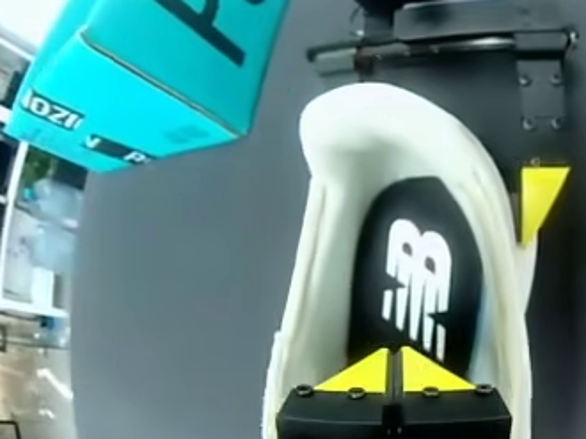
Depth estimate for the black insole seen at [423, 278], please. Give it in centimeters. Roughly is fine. 14 cm.
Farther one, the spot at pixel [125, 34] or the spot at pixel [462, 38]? The spot at pixel [125, 34].
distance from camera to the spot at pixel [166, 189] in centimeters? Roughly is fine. 35 cm.
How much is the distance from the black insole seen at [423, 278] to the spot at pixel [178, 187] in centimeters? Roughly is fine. 26 cm.
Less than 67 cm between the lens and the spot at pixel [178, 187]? Yes.
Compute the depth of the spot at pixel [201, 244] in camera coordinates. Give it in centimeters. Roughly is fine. 30 cm.
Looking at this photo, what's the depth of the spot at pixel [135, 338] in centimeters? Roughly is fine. 34 cm.
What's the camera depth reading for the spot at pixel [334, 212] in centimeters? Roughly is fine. 13 cm.
